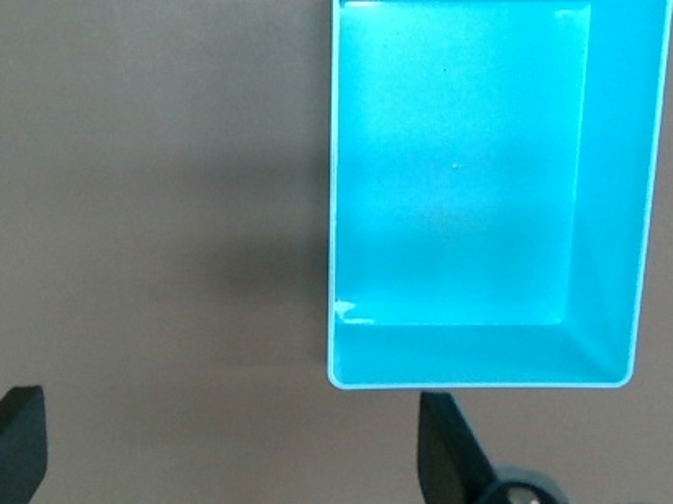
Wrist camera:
> What move in the gripper's own frame would carry the fingertips to the box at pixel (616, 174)?
(a) right 28.5 centimeters; down 2.1 centimeters; forward 34.7 centimeters
(b) right 28.5 centimeters; up 2.1 centimeters; forward 34.7 centimeters
(c) left 28.5 centimeters; down 2.1 centimeters; forward 34.7 centimeters
(d) left 28.5 centimeters; up 2.1 centimeters; forward 34.7 centimeters
b
